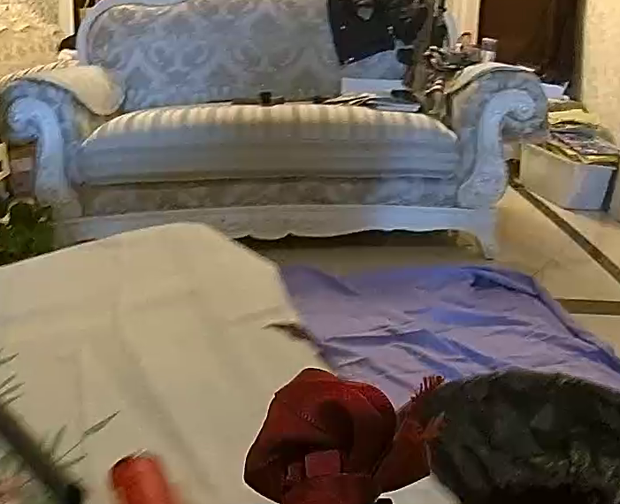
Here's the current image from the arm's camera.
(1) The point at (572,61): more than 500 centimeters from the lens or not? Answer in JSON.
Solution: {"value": false}
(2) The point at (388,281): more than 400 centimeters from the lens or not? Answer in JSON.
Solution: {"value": false}
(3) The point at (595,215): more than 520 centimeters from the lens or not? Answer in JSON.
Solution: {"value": false}
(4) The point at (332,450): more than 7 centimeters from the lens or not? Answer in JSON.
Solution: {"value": true}
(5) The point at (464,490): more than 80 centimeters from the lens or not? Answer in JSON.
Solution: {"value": false}
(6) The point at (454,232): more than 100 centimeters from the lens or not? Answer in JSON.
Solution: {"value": true}
